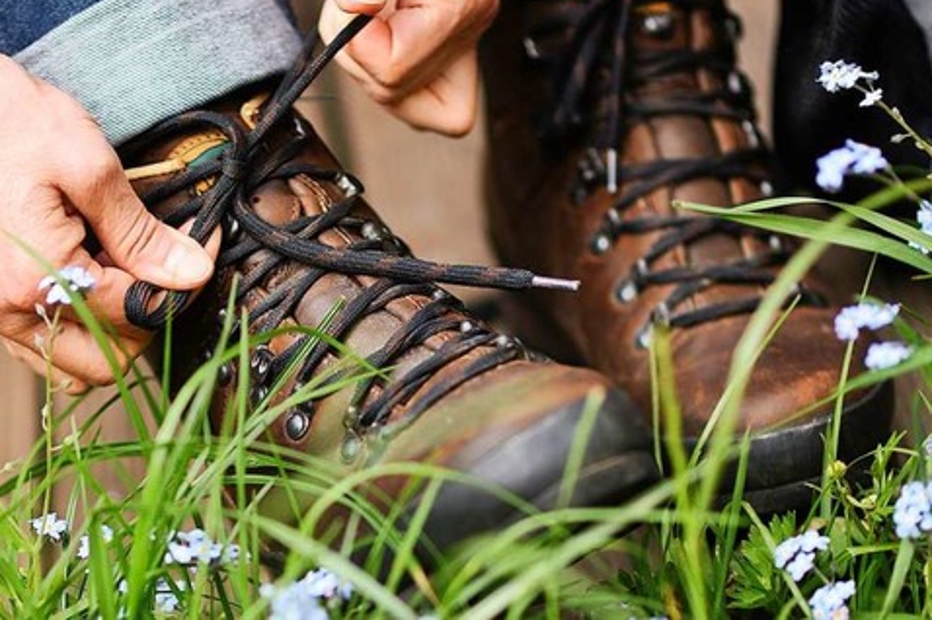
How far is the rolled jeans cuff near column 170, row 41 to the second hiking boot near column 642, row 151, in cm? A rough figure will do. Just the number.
21

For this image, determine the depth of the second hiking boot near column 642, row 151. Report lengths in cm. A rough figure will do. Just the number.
96

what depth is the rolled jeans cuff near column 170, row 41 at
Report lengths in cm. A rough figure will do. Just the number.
88

